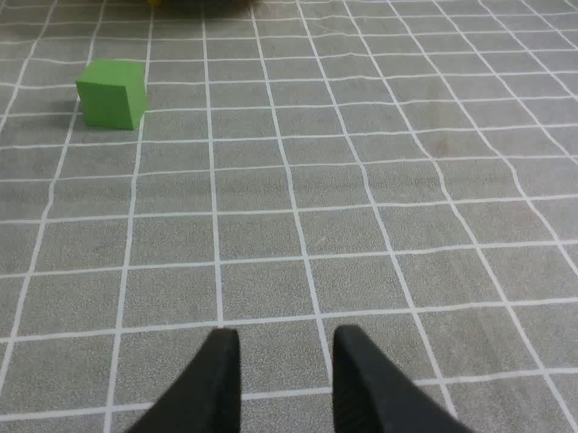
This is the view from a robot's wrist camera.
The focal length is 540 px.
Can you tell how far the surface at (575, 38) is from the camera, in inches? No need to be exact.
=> 21 inches
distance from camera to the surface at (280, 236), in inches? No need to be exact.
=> 12 inches
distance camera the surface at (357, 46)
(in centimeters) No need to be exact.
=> 50 centimeters
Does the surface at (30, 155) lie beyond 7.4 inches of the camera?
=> yes
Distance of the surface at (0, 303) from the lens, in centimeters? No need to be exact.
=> 27 centimeters
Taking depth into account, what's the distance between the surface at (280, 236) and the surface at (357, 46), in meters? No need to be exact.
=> 0.26 meters
